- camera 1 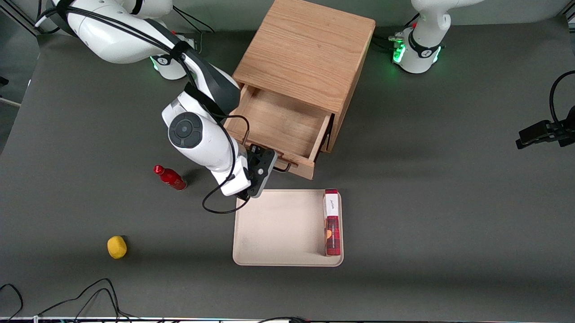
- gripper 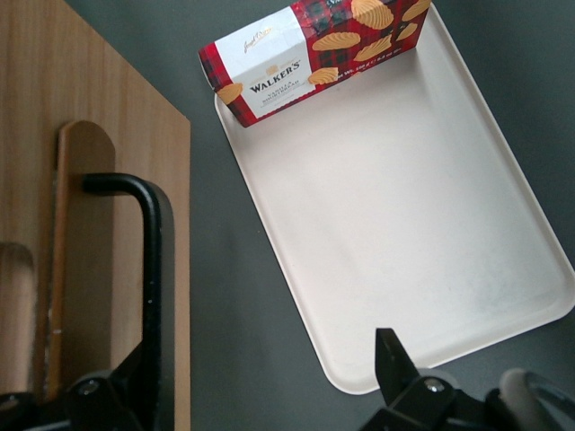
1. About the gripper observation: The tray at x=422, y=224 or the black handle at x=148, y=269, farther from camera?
tray
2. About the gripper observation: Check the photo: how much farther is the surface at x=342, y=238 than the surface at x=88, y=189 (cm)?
23.7
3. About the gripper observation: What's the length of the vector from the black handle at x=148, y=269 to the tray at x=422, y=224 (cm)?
31.1
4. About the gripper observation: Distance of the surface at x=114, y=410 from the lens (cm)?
8.5
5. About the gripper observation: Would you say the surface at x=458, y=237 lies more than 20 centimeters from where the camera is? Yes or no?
Yes.
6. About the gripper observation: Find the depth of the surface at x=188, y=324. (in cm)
22.5
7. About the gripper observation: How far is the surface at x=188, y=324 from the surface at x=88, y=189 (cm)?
11.8
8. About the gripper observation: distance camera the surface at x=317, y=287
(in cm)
37.8
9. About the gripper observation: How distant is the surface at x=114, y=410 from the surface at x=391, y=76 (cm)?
39.3
